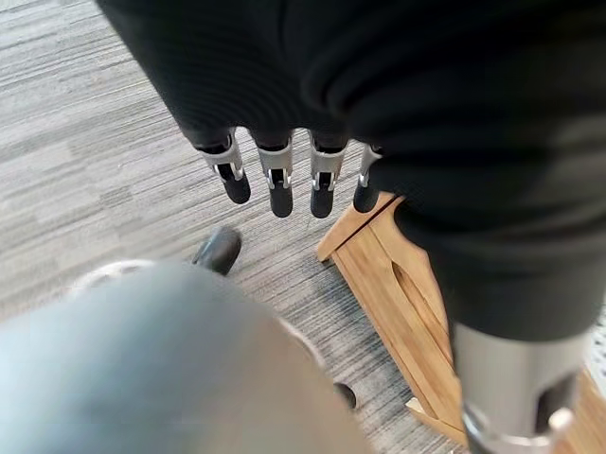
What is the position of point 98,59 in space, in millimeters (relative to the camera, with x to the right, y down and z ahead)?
(-427, -377, 602)

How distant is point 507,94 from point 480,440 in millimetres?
97

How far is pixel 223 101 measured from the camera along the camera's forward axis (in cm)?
8.0

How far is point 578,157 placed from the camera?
0.157 feet

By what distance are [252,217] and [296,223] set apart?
91mm

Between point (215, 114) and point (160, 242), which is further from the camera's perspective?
point (160, 242)

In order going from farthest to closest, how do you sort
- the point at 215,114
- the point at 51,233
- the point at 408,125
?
the point at 51,233, the point at 215,114, the point at 408,125

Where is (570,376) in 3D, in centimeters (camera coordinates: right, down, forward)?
(6.3, 3.2, 7.2)

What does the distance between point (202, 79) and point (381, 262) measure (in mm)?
373

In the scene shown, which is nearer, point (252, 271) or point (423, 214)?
point (423, 214)

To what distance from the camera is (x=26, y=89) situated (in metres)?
0.56

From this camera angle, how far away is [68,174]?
1.807 feet

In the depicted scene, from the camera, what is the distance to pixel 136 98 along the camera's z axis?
601mm

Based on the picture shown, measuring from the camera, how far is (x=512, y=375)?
72 mm

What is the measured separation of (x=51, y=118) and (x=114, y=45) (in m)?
0.20

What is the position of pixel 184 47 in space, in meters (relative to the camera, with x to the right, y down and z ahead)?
(-0.027, -0.042, 0.064)

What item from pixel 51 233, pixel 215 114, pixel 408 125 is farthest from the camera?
pixel 51 233

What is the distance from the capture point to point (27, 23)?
0.59 meters

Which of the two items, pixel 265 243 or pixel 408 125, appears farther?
pixel 265 243

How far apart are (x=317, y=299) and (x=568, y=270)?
1.777 ft

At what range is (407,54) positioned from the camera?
0.05 meters

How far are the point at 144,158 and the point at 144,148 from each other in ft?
0.07

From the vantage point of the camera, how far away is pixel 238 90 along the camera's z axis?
75mm
